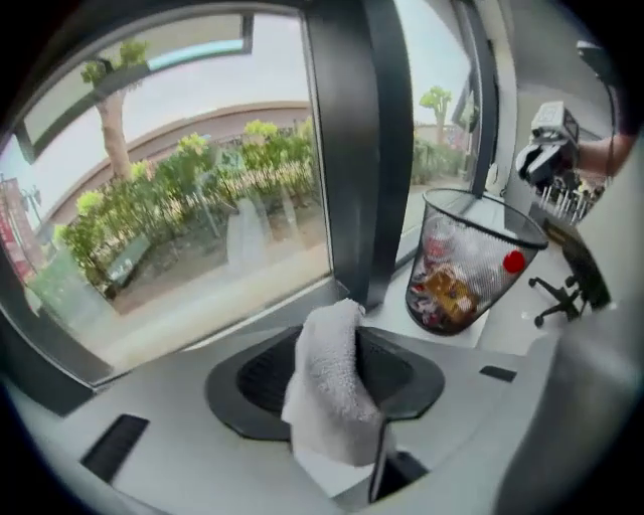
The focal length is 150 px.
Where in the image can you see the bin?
(469, 267)

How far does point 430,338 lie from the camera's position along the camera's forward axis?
0.259 m

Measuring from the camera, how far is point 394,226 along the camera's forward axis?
23.2 cm

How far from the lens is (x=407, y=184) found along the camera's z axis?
0.641 ft

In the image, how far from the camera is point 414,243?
45.0 centimetres

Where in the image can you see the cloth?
[331,387]

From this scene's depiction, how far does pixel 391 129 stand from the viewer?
0.145m
